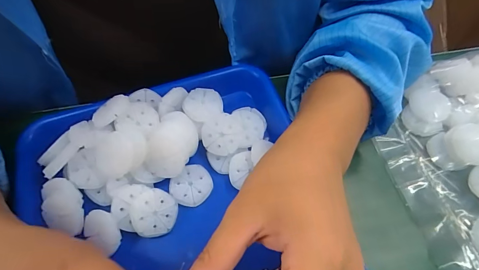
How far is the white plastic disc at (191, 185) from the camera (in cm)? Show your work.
Endpoints: (175, 201), (208, 172)
True size ≈ 4.0 cm
Apparent size = √((208 - 175)² + (201 - 172)²) = 44 px
Focal length ≈ 320 px
Depth = focal length · true size / apparent size = 320 · 4.0 / 44 = 29.1 cm
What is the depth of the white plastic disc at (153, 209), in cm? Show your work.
Endpoints: (129, 211), (178, 211)
True size ≈ 4.2 cm
Apparent size = 178 - 129 = 49 px
Depth = focal length · true size / apparent size = 320 · 4.2 / 49 = 27.4 cm
